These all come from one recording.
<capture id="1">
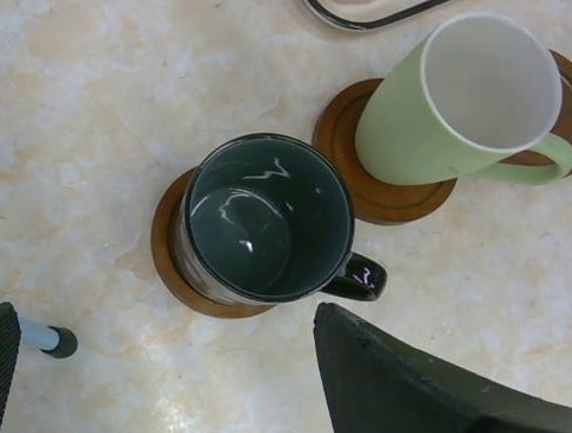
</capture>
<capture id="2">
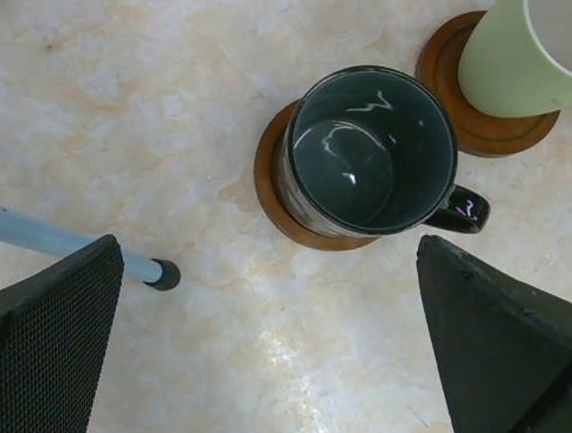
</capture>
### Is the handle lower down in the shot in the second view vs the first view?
No

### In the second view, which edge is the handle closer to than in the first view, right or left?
Right

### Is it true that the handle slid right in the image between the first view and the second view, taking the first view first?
Yes

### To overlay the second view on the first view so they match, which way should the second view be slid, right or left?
Left

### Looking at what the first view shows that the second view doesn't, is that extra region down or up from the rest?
Up

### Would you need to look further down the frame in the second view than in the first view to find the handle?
No

